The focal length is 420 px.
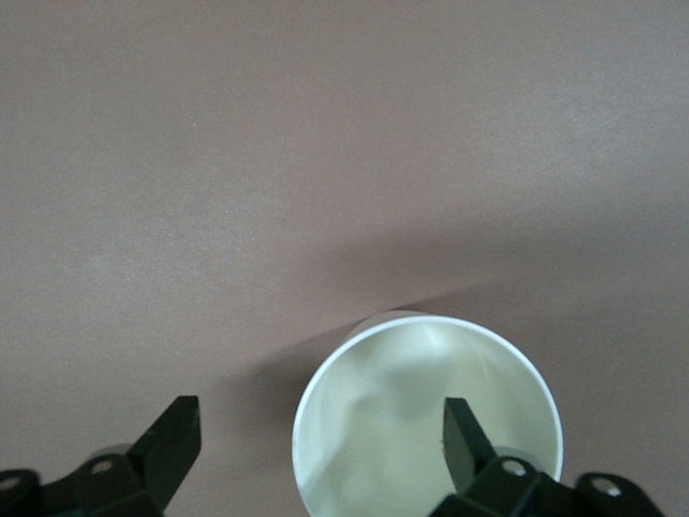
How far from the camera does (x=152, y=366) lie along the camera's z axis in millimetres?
201

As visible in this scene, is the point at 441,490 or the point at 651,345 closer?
the point at 441,490

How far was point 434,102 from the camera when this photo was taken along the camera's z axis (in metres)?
0.20

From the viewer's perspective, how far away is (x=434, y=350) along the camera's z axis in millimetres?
198

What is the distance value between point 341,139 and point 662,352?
18.6 centimetres

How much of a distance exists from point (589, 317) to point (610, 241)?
0.04 metres

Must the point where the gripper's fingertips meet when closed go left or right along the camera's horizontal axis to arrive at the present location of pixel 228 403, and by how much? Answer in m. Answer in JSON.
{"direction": "left", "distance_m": 0.047}

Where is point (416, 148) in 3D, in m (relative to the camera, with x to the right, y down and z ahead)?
(0.033, -0.055, 0.199)

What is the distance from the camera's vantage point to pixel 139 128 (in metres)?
0.20

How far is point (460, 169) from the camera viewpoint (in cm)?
20.0

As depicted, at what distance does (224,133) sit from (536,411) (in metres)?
0.18

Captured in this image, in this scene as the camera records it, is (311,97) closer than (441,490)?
No

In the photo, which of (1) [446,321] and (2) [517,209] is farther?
(2) [517,209]

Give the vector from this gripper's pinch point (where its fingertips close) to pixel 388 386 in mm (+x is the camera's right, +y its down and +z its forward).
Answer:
(30, -4, 35)

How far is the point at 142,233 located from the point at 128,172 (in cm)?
3.0

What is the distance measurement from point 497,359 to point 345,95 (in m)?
0.14

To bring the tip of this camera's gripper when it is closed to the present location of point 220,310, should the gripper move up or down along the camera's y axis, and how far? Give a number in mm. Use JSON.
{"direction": "up", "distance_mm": 39}

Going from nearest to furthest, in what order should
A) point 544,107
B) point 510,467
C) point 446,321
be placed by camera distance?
point 510,467, point 446,321, point 544,107

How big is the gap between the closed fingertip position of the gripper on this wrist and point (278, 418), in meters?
0.05

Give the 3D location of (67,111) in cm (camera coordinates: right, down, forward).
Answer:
(-13.5, -7.3, 19.9)

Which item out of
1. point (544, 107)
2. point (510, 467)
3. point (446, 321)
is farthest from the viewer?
point (544, 107)

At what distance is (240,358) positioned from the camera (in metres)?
0.20

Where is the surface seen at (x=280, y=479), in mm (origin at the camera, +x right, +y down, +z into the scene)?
(-33, 106, 202)

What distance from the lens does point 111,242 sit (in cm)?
20.1

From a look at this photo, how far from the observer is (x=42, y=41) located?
19.9 centimetres

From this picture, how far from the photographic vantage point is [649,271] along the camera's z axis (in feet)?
0.66

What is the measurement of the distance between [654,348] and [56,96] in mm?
314
